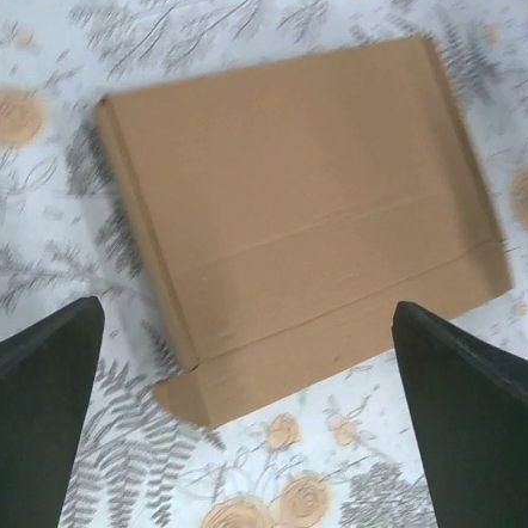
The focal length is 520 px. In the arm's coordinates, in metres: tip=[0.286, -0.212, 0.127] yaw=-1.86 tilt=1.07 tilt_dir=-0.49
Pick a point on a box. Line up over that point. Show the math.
Box: pixel (306, 202)
Going straight down, the gripper lands at: (184, 317)
Offset right in the image ≈ 0.061 m
Offset up in the image ≈ 0.059 m
Image right, in the arm's axes = (cos(yaw), sin(yaw)) = (cos(-1.86), sin(-1.86)) = (-0.285, -0.958)
Image up, in the arm's axes = (-sin(yaw), cos(yaw)) = (0.958, -0.285)
Move = offset right · image right + offset up · image up = 0.061 · (-0.285, -0.958) + 0.059 · (0.958, -0.285) = (0.039, -0.075) m
Goal = tip + move = (0.286, -0.212) + (0.039, -0.075) = (0.325, -0.287) m
Length of the move = √(0.039² + (-0.075)²) = 0.085 m
Lined up to begin with (within 0.02 m)? 0.085 ≥ 0.02, so no
